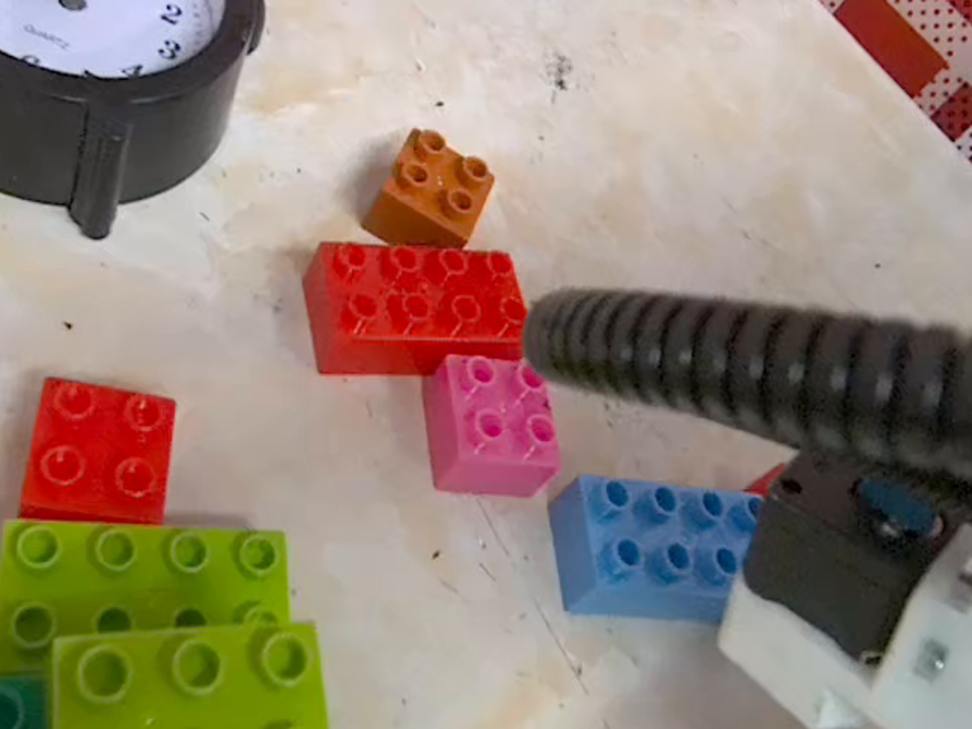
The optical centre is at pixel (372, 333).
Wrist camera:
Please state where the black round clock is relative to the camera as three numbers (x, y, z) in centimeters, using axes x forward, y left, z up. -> (29.0, 9.7, 8.4)
